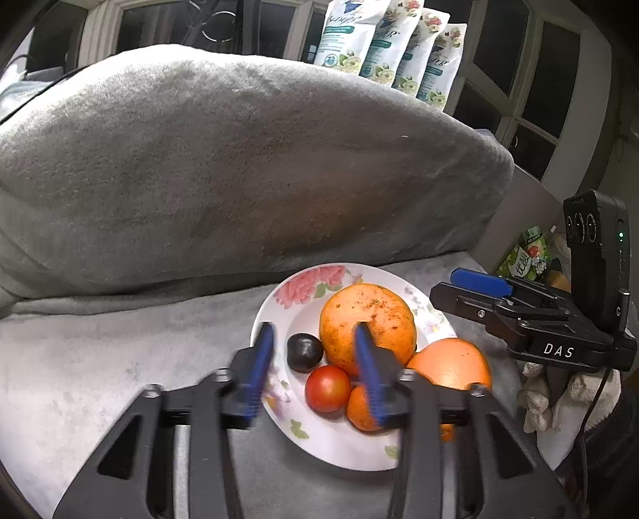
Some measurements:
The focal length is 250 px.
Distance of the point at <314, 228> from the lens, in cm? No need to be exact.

Around 21 centimeters

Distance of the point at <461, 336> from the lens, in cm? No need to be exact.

Around 23 centimeters

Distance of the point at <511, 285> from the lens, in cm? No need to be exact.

Around 16 centimeters

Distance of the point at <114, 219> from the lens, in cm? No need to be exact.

Around 12 centimeters

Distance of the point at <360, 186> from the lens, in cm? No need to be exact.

Around 19 centimeters

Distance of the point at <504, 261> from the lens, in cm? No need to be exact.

Around 58 centimeters

